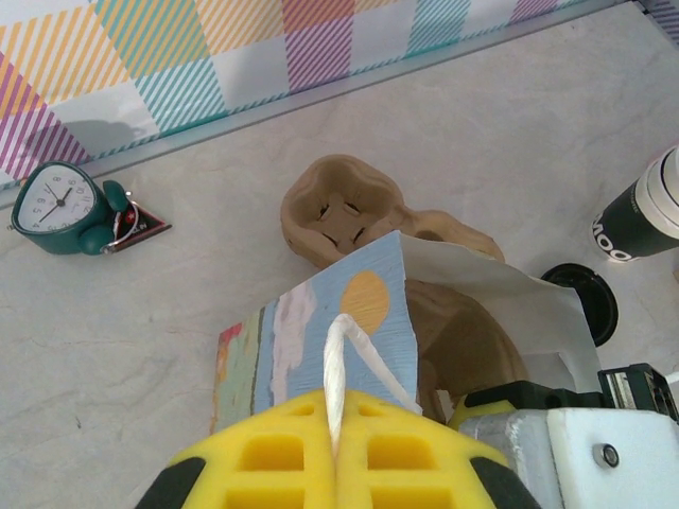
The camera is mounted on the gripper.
What is the distance between the camera and the green clock at pixel (64,208), in inches?
16.3
What is the distance between the camera and the carrier at pixel (340,212), in inches?
17.3
What is the distance between the camera and the surface at (40,435), in inches?
15.3
What is the distance between the camera and the surface at (631,89), in inches?
22.4
What is the distance between the camera and the surface at (170,223), in inches?
18.5
What is the distance between the camera and the surface at (525,432), in inches?
4.0
how far past the surface at (183,381) is the surface at (615,177), depth-wise
[inches]
4.2
